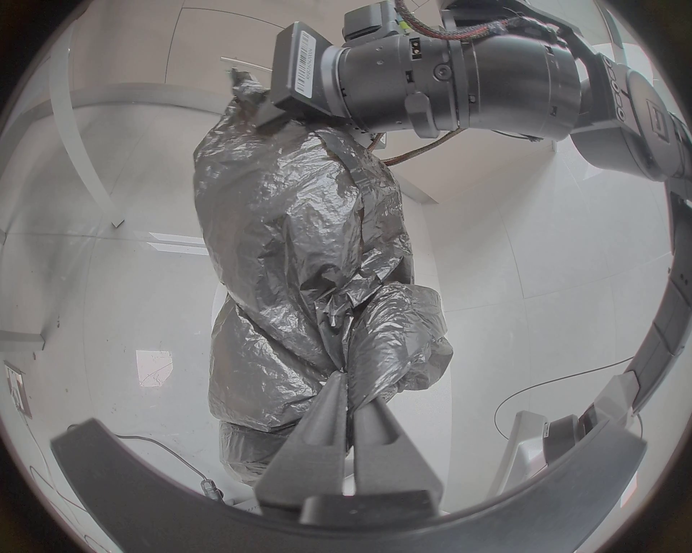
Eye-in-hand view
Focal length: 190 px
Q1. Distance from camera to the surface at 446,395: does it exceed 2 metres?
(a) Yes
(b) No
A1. b

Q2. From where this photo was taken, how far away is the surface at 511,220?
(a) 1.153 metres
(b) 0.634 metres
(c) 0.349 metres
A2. b

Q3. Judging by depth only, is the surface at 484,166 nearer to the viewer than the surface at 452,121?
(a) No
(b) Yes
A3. a

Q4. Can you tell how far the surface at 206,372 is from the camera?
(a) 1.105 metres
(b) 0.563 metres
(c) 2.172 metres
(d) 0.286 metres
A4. d

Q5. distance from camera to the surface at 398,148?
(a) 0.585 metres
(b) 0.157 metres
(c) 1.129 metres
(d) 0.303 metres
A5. a

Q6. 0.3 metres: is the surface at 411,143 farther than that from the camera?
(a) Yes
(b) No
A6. a

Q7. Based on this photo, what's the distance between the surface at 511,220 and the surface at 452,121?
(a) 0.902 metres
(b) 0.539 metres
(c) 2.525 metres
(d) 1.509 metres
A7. a

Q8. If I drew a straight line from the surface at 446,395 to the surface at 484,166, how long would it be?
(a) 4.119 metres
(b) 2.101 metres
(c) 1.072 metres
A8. c

